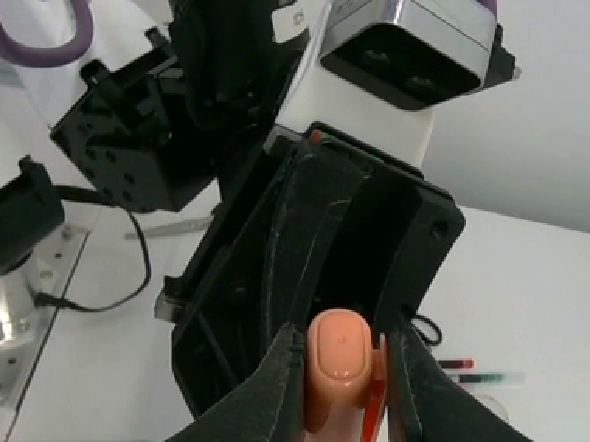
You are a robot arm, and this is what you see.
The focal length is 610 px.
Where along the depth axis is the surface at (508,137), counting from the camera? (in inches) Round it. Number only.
33
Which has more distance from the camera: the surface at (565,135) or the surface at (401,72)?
surface at (565,135)
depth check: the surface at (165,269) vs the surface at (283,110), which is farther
surface at (165,269)
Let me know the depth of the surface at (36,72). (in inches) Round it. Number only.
12
